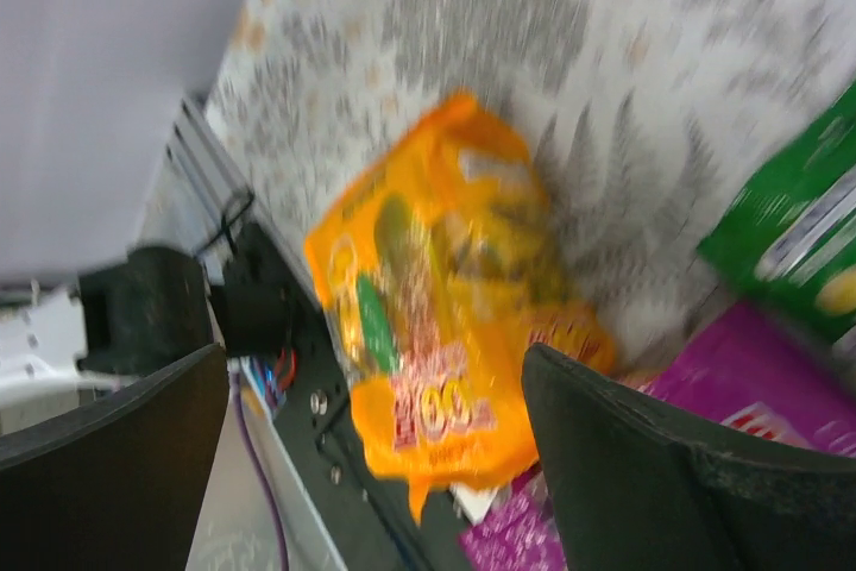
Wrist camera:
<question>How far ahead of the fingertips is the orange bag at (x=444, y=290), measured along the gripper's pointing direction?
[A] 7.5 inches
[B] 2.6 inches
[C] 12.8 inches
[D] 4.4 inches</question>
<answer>[B]</answer>
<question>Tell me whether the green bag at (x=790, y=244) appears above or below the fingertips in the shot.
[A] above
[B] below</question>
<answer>[A]</answer>
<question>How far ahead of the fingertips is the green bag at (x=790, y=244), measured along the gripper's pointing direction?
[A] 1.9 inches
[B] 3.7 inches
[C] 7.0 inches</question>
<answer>[A]</answer>
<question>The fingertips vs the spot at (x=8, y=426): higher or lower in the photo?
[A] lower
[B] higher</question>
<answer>[B]</answer>
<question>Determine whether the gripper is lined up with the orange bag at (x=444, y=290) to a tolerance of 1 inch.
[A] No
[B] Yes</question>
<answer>[A]</answer>
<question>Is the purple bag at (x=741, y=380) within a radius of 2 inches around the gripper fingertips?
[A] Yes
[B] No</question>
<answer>[B]</answer>
